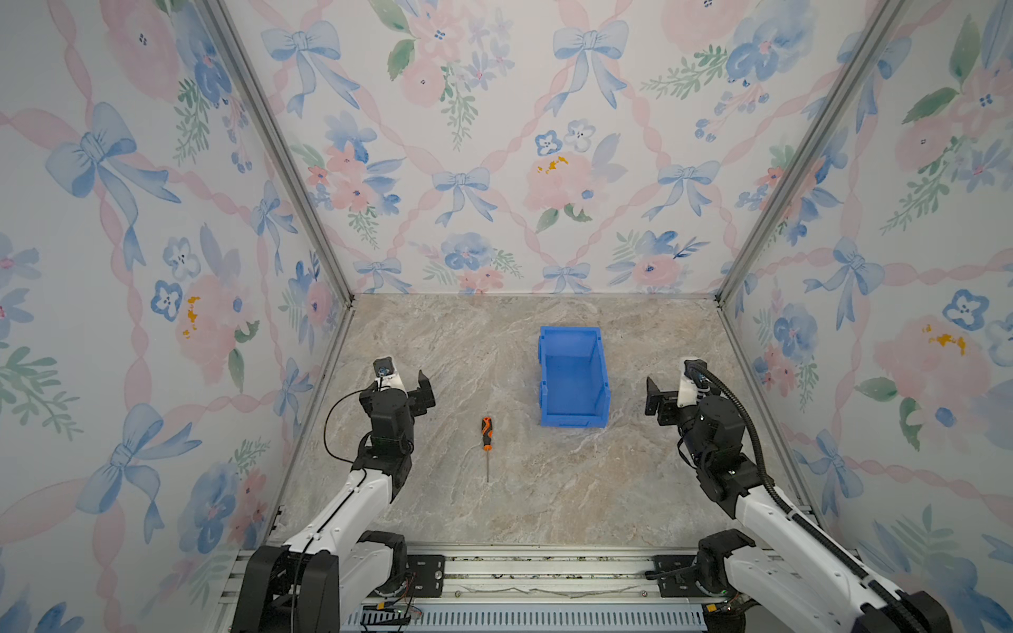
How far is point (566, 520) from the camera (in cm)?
82.4
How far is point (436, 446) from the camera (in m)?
0.93
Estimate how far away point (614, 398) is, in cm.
100.2
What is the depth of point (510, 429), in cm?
95.2
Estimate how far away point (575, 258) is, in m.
1.16
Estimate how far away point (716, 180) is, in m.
0.97
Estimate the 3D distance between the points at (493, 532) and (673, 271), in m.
0.89
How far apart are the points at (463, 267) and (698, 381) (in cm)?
71.5
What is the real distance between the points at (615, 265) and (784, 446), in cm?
63.9
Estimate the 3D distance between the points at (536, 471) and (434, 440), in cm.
25.2
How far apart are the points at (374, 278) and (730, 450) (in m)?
1.04
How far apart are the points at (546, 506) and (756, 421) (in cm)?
55.6
